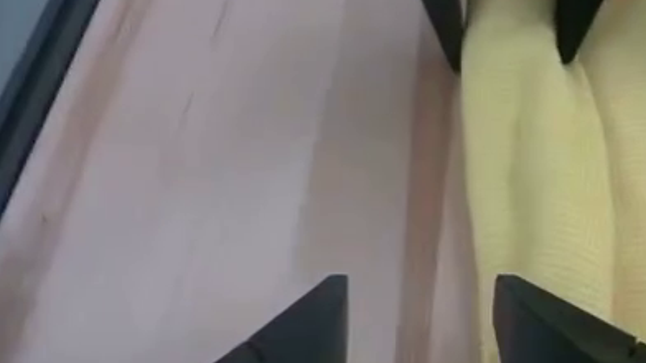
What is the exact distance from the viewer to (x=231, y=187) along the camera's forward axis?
0.173 m

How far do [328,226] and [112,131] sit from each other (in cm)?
8.5

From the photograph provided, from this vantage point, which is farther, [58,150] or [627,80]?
[58,150]

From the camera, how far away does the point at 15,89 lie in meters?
0.205

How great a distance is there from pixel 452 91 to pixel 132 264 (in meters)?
0.115

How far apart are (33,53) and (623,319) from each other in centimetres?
22.0

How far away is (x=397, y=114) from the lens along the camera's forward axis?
0.175m

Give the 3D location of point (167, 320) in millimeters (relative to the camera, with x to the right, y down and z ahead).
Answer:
(-44, 40, 156)

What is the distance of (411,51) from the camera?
0.611 ft

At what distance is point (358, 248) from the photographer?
6.15 inches

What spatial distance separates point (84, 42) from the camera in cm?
21.2

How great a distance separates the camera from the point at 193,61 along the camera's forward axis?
0.199m

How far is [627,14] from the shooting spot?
17.0 cm

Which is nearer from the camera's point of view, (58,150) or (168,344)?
(168,344)

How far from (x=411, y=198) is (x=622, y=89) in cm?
7.4

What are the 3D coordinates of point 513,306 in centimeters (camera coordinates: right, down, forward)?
(3.3, 2.2, 9.0)

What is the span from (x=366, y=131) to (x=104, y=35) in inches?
4.36

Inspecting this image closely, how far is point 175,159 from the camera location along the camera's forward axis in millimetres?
181

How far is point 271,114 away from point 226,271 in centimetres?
5.5

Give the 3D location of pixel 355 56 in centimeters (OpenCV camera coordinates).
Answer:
(1.2, -4.3, 18.9)

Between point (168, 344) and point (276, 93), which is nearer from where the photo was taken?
point (168, 344)
